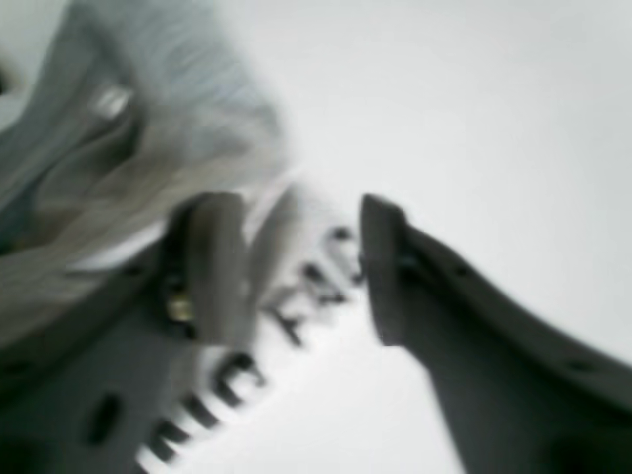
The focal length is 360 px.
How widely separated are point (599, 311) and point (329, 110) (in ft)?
0.669

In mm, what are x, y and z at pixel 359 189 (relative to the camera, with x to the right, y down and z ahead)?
(27, -30, 229)

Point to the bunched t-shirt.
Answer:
(139,131)

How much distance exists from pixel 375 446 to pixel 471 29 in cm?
28.6

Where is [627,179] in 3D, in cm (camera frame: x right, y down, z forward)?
(20.1, -3.7, 24.2)

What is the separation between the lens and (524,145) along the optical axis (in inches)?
9.63

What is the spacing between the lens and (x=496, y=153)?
0.242 m

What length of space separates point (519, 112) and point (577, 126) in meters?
0.039

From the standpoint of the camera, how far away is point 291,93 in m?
0.247

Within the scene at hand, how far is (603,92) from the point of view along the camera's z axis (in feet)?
0.852

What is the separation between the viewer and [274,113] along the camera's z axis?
0.240 m

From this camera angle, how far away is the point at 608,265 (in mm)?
225

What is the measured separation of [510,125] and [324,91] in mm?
127

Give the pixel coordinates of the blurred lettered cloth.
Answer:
(233, 381)

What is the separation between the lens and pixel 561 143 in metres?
0.246

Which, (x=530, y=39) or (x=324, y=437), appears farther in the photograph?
(x=530, y=39)

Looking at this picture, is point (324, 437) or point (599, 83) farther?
point (599, 83)

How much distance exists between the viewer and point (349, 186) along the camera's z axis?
23.0cm
